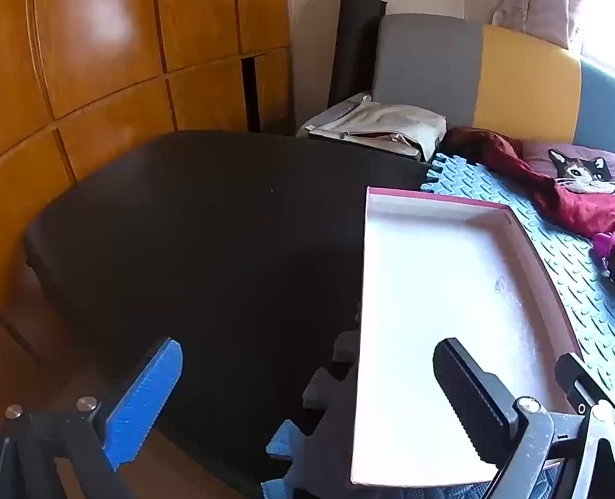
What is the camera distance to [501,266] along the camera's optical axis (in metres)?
0.273

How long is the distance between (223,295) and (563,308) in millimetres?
319

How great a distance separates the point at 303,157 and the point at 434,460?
488 mm

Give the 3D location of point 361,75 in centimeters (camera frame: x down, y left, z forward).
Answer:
(-67.3, -20.9, 101.8)

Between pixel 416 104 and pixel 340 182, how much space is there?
700mm

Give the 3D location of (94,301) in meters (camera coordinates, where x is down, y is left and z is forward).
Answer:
(0.059, 0.241, 0.277)

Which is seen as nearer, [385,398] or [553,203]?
[385,398]

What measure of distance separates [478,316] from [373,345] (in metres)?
0.102

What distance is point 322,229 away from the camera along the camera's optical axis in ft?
1.161

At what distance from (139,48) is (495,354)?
992 millimetres

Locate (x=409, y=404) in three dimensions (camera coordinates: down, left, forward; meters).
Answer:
(0.106, -0.069, 0.179)

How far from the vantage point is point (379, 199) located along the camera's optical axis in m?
0.339

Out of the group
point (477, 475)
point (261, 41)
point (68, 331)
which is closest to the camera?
point (477, 475)

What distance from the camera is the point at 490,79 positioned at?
0.741m

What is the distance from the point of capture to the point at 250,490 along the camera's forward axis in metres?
0.144

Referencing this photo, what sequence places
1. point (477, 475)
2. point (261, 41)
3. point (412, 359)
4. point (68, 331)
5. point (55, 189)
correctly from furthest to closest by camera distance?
point (261, 41) → point (55, 189) → point (68, 331) → point (412, 359) → point (477, 475)

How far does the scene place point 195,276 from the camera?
11.96 inches

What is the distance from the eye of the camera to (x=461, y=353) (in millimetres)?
89

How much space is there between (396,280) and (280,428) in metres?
0.163

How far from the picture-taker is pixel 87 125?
57.3cm

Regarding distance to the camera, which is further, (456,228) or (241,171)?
(241,171)

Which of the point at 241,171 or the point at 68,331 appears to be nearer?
the point at 68,331

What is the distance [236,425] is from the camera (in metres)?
0.182
